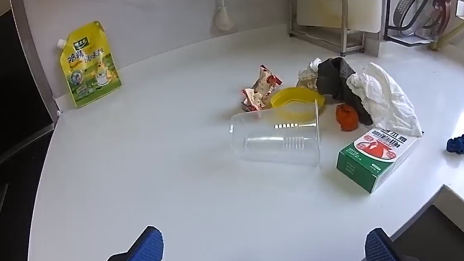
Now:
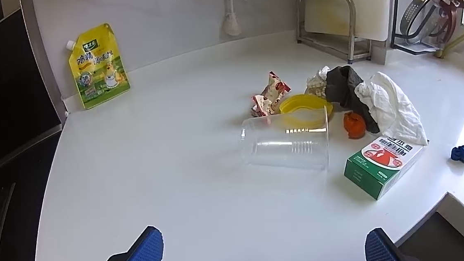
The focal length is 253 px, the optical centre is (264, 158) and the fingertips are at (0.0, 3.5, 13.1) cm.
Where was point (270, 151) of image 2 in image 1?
[262, 147]
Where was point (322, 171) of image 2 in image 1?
[316, 167]
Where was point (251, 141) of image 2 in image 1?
[241, 137]
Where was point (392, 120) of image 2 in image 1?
[386, 111]
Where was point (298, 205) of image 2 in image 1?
[289, 199]
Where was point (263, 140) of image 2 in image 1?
[254, 135]
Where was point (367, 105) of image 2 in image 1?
[360, 97]
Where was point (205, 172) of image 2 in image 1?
[196, 167]
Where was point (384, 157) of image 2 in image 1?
[378, 149]
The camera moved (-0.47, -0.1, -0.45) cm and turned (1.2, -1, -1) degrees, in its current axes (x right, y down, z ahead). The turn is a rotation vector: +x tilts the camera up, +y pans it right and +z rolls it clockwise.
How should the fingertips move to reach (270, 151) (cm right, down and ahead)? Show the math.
In image 1: (262, 147)
Lens distortion: small
Corrected for the turn = (262, 147) rotated by (-1.2, 1, 1) degrees = (267, 152)
Parallax in x = 267 - 270 = -3 px, too small to triangulate
Estimated depth ~ 31.6 cm
Right of the camera = (x - centre x) * depth / focal length = (270 - 264) * 31.6 / 253 = 0.7 cm
Down from the camera = (y - centre y) * depth / focal length = (151 - 158) * 31.6 / 253 = -0.9 cm
Offset = (right, down, depth) - fingertips = (0.7, -0.9, 31.6) - (0.0, 3.5, 13.1) = (0.7, -4.4, 18.5) cm
Between the fingers? no
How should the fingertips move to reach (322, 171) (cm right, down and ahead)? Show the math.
In image 1: (316, 167)
Lens distortion: small
Corrected for the turn = (316, 167) rotated by (-1.2, 1, 1) degrees = (320, 173)
Parallax in x = 320 - 322 = -2 px, too small to triangulate
Estimated depth ~ 28.7 cm
Right of the camera = (x - centre x) * depth / focal length = (322 - 264) * 28.7 / 253 = 6.6 cm
Down from the camera = (y - centre y) * depth / focal length = (171 - 158) * 28.7 / 253 = 1.5 cm
Offset = (right, down, depth) - fingertips = (6.6, 1.5, 28.7) - (0.0, 3.5, 13.1) = (6.6, -2.0, 15.6) cm
Between the fingers? no
